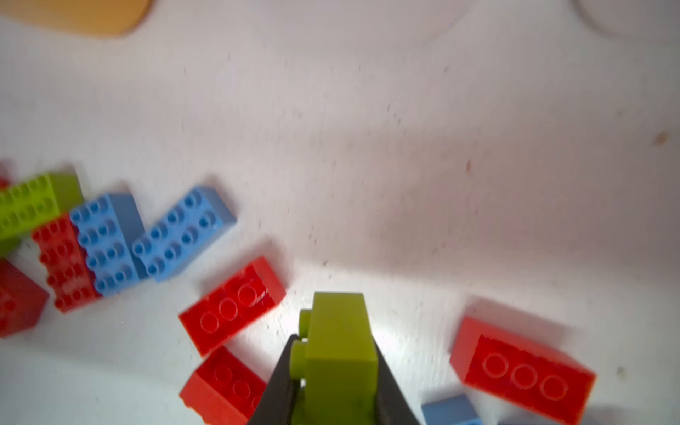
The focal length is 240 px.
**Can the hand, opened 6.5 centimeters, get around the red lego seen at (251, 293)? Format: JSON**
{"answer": true}

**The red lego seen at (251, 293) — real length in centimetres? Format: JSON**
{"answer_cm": 6.7}

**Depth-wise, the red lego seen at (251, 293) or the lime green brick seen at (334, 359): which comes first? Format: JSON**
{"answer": "lime green brick"}

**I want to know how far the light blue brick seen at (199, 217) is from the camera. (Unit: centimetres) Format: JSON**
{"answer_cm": 15.6}

